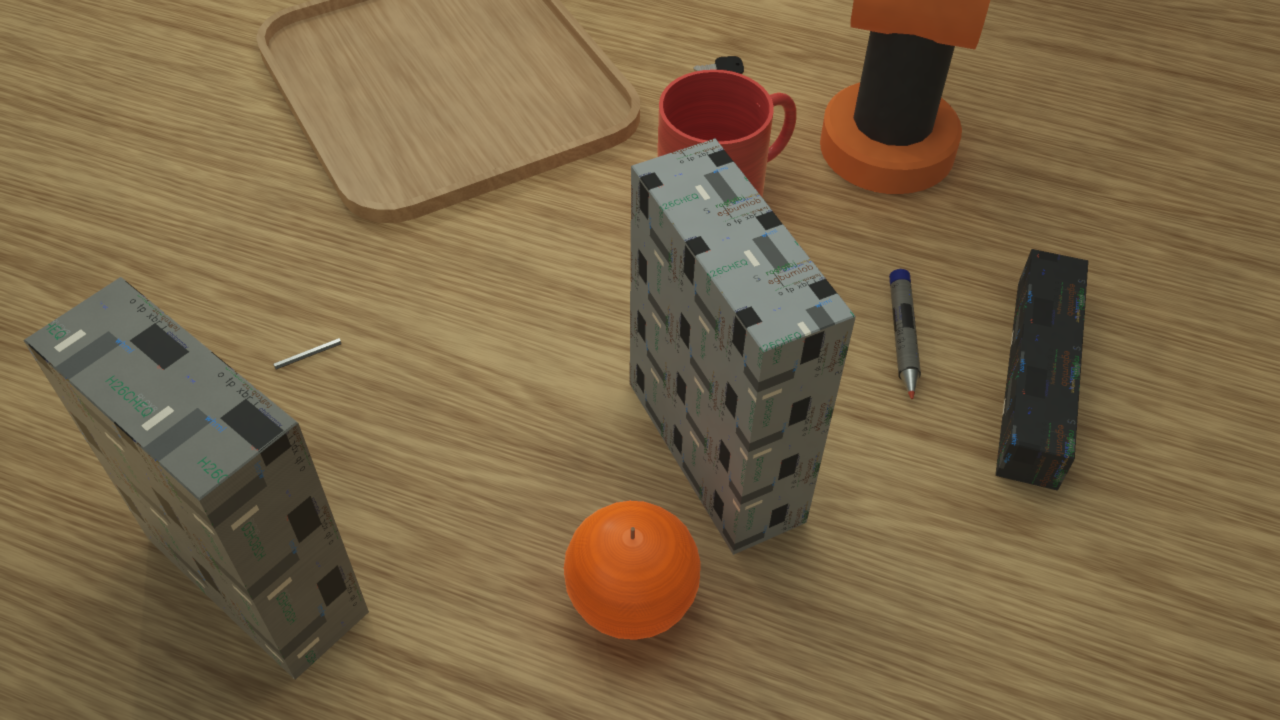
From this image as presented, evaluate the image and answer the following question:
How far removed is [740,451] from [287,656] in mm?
293

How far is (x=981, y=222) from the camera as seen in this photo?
0.967m

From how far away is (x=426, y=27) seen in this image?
1.117m

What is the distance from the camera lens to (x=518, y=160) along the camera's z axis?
1.003 metres

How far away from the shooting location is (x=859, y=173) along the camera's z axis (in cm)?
97.6

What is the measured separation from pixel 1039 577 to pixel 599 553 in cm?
29.4

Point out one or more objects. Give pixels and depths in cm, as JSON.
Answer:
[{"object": "key", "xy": [724, 64], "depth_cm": 108.7}]

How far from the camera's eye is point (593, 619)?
70.0 centimetres

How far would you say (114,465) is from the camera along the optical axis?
67.0 cm

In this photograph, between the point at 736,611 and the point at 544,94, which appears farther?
the point at 544,94

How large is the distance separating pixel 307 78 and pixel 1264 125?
85.8cm

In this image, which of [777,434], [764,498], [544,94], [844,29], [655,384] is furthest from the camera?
[844,29]

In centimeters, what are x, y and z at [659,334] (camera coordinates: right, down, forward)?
(1.2, -1.6, 75.4)

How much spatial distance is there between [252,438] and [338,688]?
0.212 metres

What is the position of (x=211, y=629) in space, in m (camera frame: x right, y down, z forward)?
(-0.268, 0.169, 0.737)

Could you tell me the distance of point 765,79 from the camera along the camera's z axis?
1079 mm

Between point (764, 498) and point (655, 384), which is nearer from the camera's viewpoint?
point (764, 498)

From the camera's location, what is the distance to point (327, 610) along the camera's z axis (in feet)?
2.304
